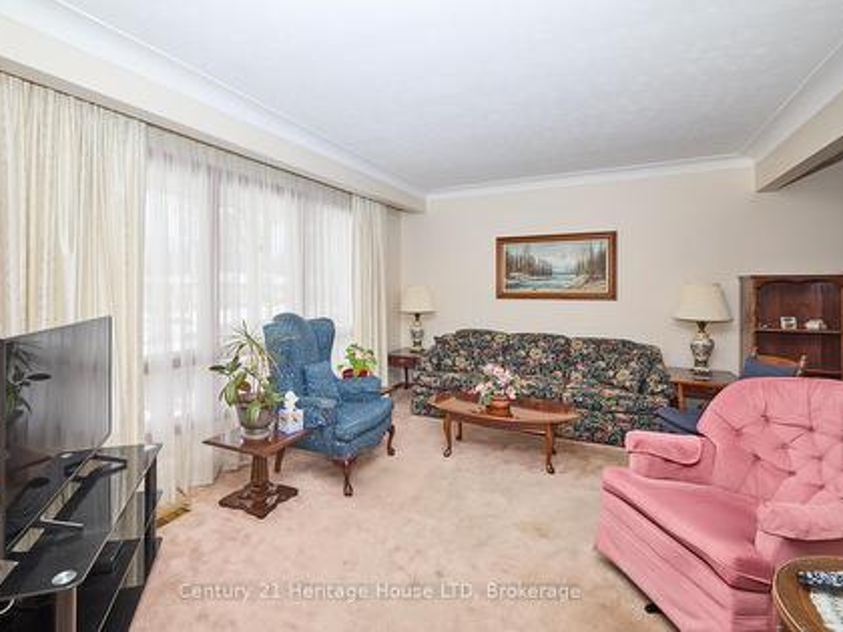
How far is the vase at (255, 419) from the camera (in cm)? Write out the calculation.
Opposite edges: (236, 414), (274, 414)
True size ~ 24.1 cm
Size in the image = 274 - 236 = 38 px
Focal length ~ 440 px
Distance from the camera = focal length * true size / size in the image = 440 * 24.1 / 38 = 279.1 cm
